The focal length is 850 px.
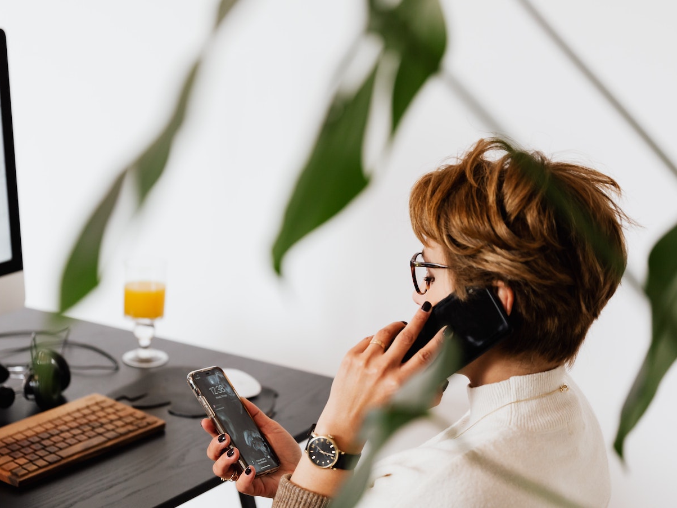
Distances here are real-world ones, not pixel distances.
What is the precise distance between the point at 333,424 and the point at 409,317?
1056mm

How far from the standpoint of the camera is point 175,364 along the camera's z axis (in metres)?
1.57

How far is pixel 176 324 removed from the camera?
241cm

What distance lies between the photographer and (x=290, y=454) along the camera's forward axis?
122cm

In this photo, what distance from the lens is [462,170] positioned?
3.21 ft

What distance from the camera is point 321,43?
201 centimetres

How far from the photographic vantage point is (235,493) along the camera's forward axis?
6.86ft

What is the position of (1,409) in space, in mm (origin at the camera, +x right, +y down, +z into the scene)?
(-537, 248, 1337)

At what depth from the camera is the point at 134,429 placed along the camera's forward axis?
1.26m

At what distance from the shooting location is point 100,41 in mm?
2323

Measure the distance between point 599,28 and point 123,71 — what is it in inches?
49.6

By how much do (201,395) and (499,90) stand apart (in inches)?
39.3

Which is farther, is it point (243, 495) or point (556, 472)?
point (243, 495)

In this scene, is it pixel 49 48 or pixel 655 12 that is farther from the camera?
pixel 49 48

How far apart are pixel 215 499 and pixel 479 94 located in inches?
48.2

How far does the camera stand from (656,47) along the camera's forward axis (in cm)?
171

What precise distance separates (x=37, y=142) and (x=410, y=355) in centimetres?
185

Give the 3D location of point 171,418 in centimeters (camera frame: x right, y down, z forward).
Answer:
(-27, 26, 134)

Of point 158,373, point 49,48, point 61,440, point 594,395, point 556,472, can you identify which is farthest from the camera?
point 49,48

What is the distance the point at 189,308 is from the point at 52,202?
22.1 inches

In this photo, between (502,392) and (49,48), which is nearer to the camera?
(502,392)

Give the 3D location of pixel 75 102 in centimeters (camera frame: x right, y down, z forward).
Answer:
(-75, -43, 240)

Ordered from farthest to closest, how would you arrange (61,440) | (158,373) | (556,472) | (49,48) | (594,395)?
(49,48) → (594,395) → (158,373) → (61,440) → (556,472)
